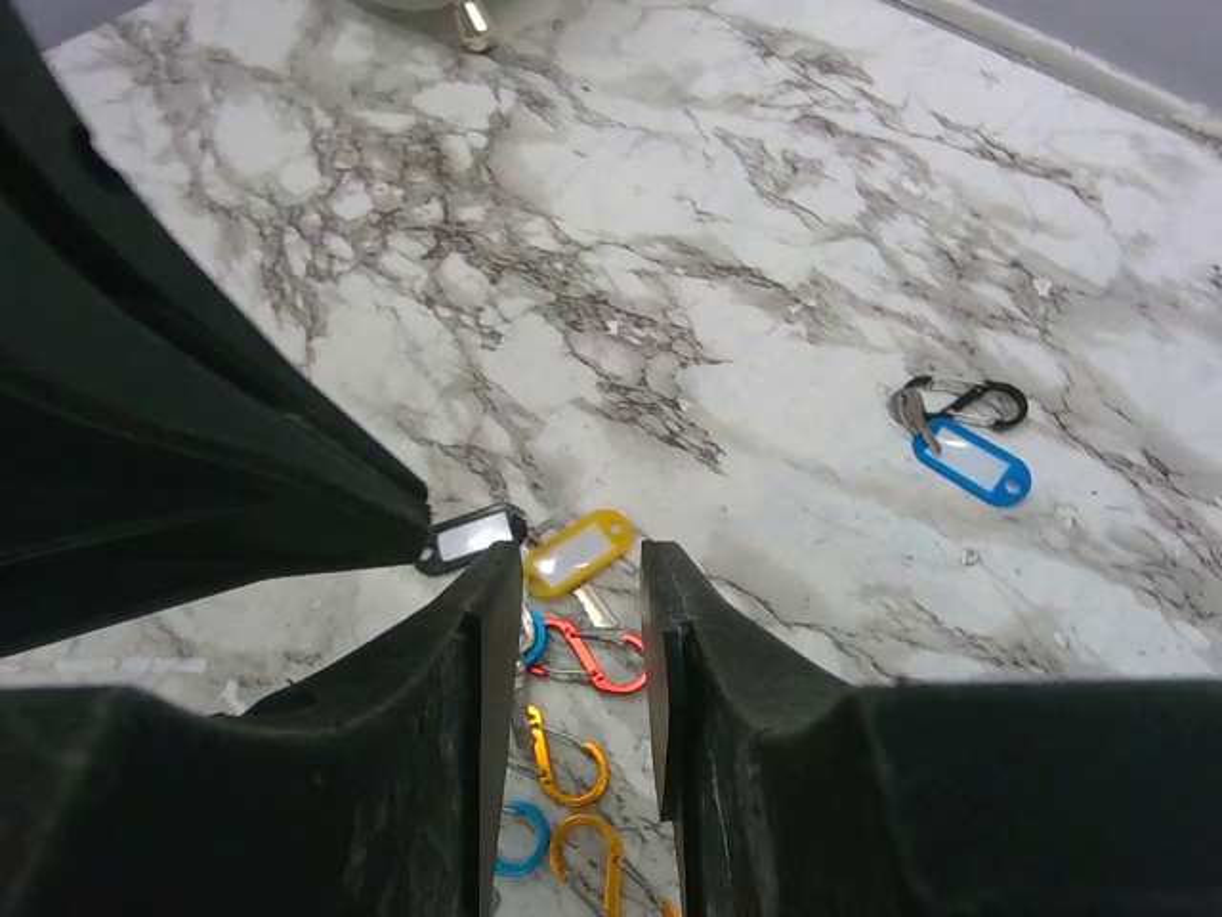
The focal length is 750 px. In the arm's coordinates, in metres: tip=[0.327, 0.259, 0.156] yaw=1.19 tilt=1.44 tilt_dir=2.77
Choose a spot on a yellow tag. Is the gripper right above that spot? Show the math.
Yellow tag: at (596, 539)
Where the gripper would land: (614, 721)
Gap right in the picture ≈ -0.006 m
Gap up in the picture ≈ 0.071 m
Picture right, in the arm's axes = (cos(yaw), sin(yaw)) = (cos(1.19), sin(1.19)) = (0.372, 0.928)
Picture up, in the arm's axes = (-sin(yaw), cos(yaw)) = (-0.928, 0.372)
Move = gap right × picture right + gap up × picture up = -0.006 × (0.372, 0.928) + 0.071 × (-0.928, 0.372) = (-0.068, 0.021) m
Target = tip + move = (0.327, 0.259) + (-0.068, 0.021) = (0.259, 0.280) m
Distance to move = √((-0.068)² + 0.021²) = 0.071 m
Lined up (within 0.02 m)? 0.071 ≥ 0.02, so no
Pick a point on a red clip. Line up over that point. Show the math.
Red clip: at (575, 639)
Where the gripper would land: (614, 721)
Gap right in the picture ≈ -0.014 m
Gap up in the picture ≈ 0.030 m
Picture right, in the arm's axes = (cos(yaw), sin(yaw)) = (cos(1.19), sin(1.19)) = (0.372, 0.928)
Picture up, in the arm's axes = (-sin(yaw), cos(yaw)) = (-0.928, 0.372)
Move = gap right × picture right + gap up × picture up = -0.014 × (0.372, 0.928) + 0.030 × (-0.928, 0.372) = (-0.033, -0.002) m
Target = tip + move = (0.327, 0.259) + (-0.033, -0.002) = (0.294, 0.257) m
Distance to move = √((-0.033)² + (-0.002)²) = 0.033 m
Already lined up (within 0.02 m)? 0.033 ≥ 0.02, so no
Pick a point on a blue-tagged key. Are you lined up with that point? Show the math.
Blue-tagged key: at (995, 476)
Where the gripper would land: (614, 721)
Gap right in the picture ≈ 0.157 m
Gap up in the picture ≈ 0.090 m
Picture right, in the arm's axes = (cos(yaw), sin(yaw)) = (cos(1.19), sin(1.19)) = (0.372, 0.928)
Picture up, in the arm's axes = (-sin(yaw), cos(yaw)) = (-0.928, 0.372)
Move = gap right × picture right + gap up × picture up = 0.157 × (0.372, 0.928) + 0.090 × (-0.928, 0.372) = (-0.025, 0.179) m
Target = tip + move = (0.327, 0.259) + (-0.025, 0.179) = (0.302, 0.438) m
Distance to move = √((-0.025)² + 0.179²) = 0.181 m
Lined up (within 0.02 m)? 0.181 ≥ 0.02, so no
